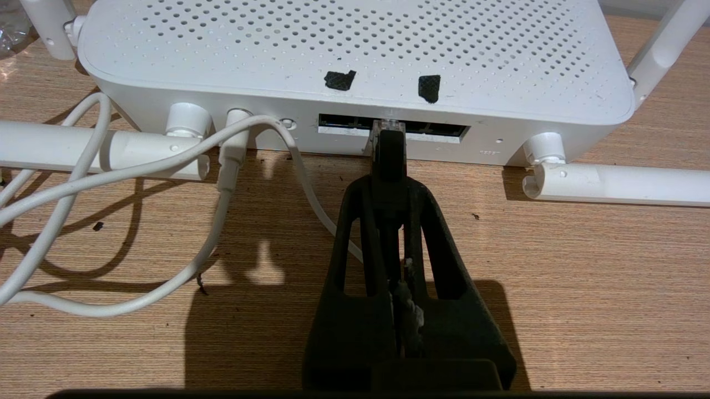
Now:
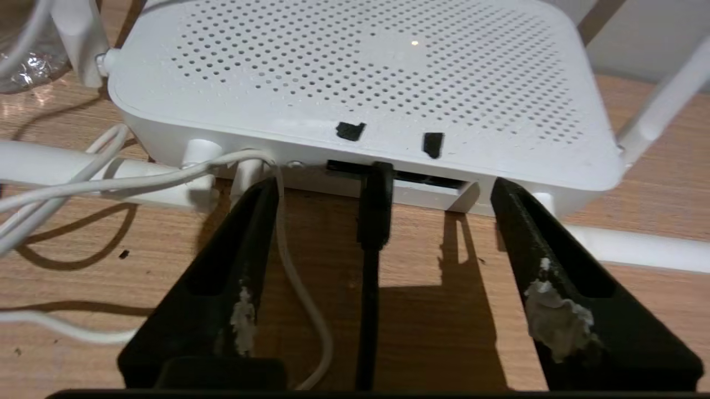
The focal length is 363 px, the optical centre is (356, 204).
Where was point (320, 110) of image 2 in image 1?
[306, 60]
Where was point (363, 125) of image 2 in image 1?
[352, 73]
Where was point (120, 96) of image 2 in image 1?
[93, 63]
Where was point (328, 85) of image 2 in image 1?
[313, 34]
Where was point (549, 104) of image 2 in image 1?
[552, 37]
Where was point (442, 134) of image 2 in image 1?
[438, 77]
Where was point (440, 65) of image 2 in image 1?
[432, 5]
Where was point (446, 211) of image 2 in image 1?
[448, 163]
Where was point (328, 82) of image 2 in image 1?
[312, 31]
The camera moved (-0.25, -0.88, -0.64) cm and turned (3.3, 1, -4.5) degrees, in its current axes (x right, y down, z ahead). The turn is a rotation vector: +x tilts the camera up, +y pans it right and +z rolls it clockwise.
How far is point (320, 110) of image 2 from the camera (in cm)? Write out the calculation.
In image 1: (306, 60)
Lens distortion: small
Corrected for the turn = (306, 60) rotated by (-3.3, -1, 4.5) degrees = (311, 80)
Shift in y = 80 - 110 = -30 px
Pixels from centre = 80 - 204 = -124 px
Depth = (focal length · move down - pixels from centre · move ahead) / shift = (363 · (-0.88) - (-124) · (-0.64)) / (-30) = (-319.44 - 79.36) / (-30) = -398.8 / (-30) = 13.3 cm
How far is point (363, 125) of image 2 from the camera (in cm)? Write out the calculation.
In image 1: (352, 73)
Lens distortion: small
Corrected for the turn = (352, 73) rotated by (-3.3, -1, 4.5) degrees = (355, 96)
Shift in y = 96 - 125 = -29 px
Pixels from centre = 96 - 204 = -108 px
Depth = (focal length · move down - pixels from centre · move ahead) / shift = (363 · (-0.88) - (-108) · (-0.64)) / (-29) = (-319.44 - 69.12) / (-29) = -388.56 / (-29) = 13.4 cm
